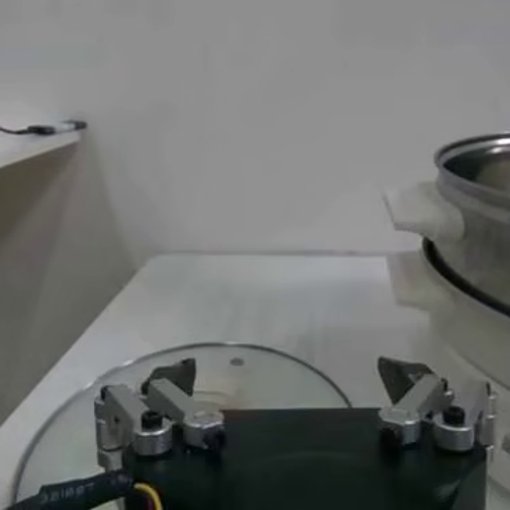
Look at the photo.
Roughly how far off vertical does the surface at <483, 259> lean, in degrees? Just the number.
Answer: 1
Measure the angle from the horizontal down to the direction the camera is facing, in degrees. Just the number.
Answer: 25
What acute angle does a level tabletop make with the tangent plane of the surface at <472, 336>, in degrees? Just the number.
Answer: 80
